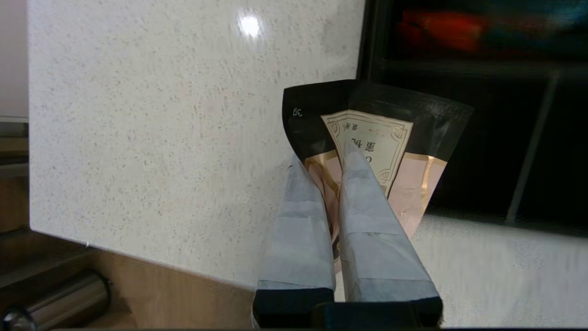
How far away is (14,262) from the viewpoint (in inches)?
58.39

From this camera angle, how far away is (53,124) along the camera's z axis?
34.6cm

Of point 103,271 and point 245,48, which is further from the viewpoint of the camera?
point 103,271

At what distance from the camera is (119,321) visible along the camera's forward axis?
1.422m

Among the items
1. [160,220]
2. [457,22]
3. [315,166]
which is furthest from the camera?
[160,220]

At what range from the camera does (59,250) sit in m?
1.407

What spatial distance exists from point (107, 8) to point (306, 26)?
0.205 meters

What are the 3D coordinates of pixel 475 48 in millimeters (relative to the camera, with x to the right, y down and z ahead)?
(89, -57, 153)

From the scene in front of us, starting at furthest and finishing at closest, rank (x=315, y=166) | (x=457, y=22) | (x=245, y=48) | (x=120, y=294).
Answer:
1. (x=120, y=294)
2. (x=245, y=48)
3. (x=457, y=22)
4. (x=315, y=166)

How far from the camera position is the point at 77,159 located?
0.341 meters

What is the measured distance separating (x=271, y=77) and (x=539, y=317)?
0.278 meters

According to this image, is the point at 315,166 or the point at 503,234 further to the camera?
the point at 503,234

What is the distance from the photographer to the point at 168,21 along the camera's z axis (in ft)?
0.962

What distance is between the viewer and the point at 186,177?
0.998 ft

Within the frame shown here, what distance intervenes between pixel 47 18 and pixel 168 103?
17.1 cm

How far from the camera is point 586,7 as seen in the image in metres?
0.141

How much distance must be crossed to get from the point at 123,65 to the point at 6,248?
1746mm

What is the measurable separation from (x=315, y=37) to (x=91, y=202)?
292mm

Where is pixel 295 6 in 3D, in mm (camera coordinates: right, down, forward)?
(1, -131, 259)

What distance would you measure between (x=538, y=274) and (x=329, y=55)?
22.8 centimetres

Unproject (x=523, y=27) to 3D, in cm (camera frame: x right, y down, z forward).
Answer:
(10.7, -6.5, 14.6)

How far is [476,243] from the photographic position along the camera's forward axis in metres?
0.236

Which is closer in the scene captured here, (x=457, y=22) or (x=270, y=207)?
(x=457, y=22)
